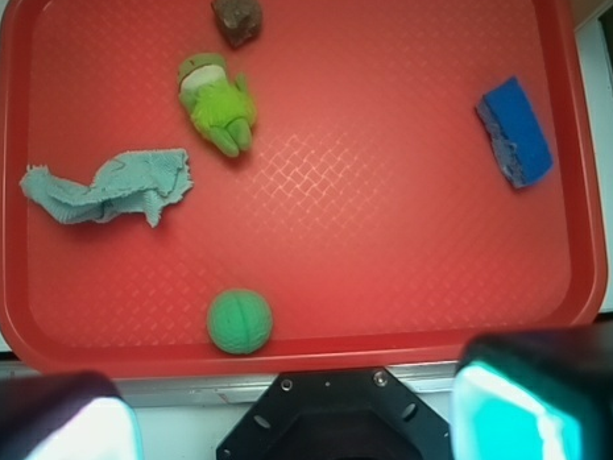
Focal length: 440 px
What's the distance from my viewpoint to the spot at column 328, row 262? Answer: Looks like 29.3 cm.
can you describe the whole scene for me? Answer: a red tray with a textured surface is seen from above, with a few small things spread out on it. there's a green plush toy, a crumpled teal cloth, a green ball, a blue sponge-like block and a small brown lump. parts of a dark gripper show along the bottom edge.
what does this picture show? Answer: it's a gripper camera's view of a red tray holding a handful of small objects, including a plush toy, a cloth and a ball.
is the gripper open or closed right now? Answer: it looks open, with its two fingers far apart.
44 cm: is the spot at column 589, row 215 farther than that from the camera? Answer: Nope.
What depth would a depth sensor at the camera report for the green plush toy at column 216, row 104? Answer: About 28.0 cm.
